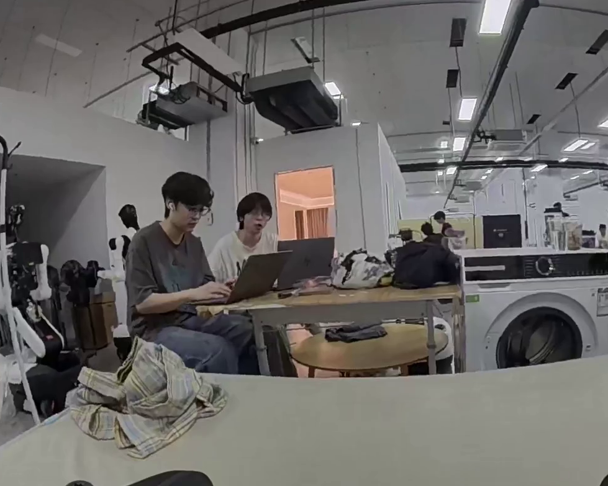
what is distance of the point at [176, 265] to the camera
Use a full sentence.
By my estimate, the point at [176, 265] is 5.4 ft from the camera.
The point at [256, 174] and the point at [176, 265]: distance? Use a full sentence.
The straight-line distance between the point at [256, 174] and the point at [176, 265] is 16.7 ft.
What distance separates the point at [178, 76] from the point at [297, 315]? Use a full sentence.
Between the point at [178, 76] and the point at [297, 315], the distance is 17.0 ft.
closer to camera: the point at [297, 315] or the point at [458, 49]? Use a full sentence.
Between the point at [297, 315] and the point at [458, 49], the lens is nearest to the point at [297, 315].
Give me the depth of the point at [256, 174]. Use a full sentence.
The estimated depth of the point at [256, 174] from the camera is 21.4 ft.
